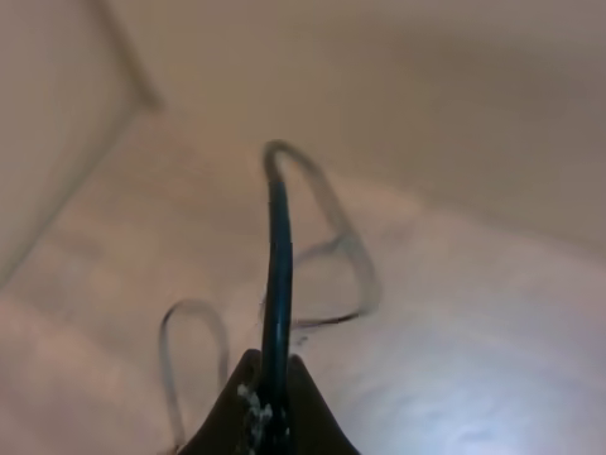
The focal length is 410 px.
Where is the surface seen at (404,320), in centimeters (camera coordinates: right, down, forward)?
(12.2, 11.3, 50.4)

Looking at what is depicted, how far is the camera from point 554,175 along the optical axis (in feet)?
1.46

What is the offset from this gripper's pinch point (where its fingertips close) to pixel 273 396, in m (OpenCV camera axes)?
(0.001, -0.003, -0.021)

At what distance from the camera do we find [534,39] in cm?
33.4

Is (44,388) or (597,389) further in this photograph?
(44,388)

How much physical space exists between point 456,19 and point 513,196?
24.0 centimetres

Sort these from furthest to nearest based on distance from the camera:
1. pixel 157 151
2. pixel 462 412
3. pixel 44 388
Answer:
pixel 157 151
pixel 44 388
pixel 462 412

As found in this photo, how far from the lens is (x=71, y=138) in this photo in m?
0.61

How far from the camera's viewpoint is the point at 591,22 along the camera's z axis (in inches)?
12.06

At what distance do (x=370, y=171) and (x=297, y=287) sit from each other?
19.8cm

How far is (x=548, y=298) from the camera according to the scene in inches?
19.74

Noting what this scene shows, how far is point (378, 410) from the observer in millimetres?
462

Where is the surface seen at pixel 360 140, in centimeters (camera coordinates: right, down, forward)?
(7.5, -11.4, 54.4)

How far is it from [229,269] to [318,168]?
200 mm

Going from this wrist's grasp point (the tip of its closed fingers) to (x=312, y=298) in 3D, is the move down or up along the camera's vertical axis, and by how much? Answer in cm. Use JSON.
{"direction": "down", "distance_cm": 5.7}

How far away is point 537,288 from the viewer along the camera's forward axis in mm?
508

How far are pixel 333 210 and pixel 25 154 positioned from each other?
1.443ft

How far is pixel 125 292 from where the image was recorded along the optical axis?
21.72 inches

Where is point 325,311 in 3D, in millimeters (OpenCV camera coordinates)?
(27, 105, 517)

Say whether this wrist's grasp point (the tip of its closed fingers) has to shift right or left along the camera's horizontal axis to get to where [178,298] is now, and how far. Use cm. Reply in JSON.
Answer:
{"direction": "left", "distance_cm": 16.0}

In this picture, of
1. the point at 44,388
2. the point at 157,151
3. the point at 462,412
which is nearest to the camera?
the point at 462,412

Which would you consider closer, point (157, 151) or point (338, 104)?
point (338, 104)

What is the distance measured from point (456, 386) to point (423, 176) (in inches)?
10.14

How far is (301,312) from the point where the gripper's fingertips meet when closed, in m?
0.43

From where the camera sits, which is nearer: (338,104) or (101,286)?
(338,104)

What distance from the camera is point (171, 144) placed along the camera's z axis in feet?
2.17

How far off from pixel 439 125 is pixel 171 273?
0.39 meters
